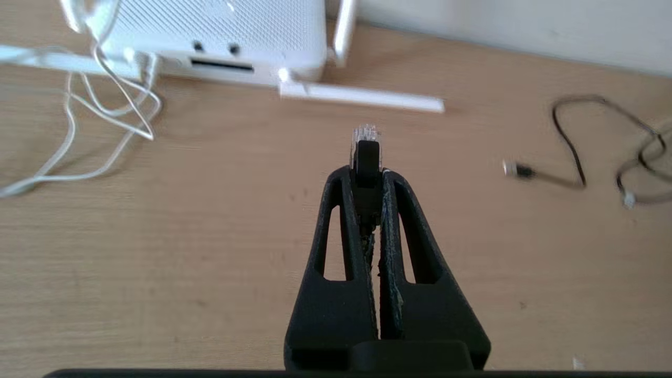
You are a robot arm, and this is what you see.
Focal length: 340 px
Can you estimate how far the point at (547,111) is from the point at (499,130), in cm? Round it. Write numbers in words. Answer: nine centimetres
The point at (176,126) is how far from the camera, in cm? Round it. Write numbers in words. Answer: thirty centimetres
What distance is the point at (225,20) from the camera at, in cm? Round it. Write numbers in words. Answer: thirty-one centimetres
